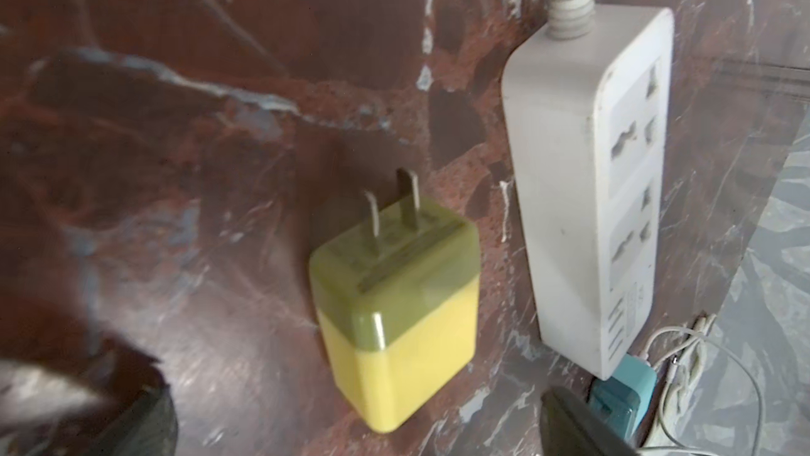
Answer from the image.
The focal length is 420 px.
Gripper frame: the white power strip @ (583, 88)'s up/down offset from the tool axis, in millimeters? -> 53 mm up
Gripper frame: the yellow charger block @ (394, 274)'s up/down offset from the tool axis, in millimeters? -> 24 mm up
If we only count the gripper's forward direction, how far is the yellow charger block @ (394, 274) from the fingertips, in millimeters? -> 14 mm
what sideways move puts the gripper in line with the yellow charger block @ (394, 274), in millimeters? -> 9 mm right
left or right to line up w/ the white power strip @ (583, 88)? -> right
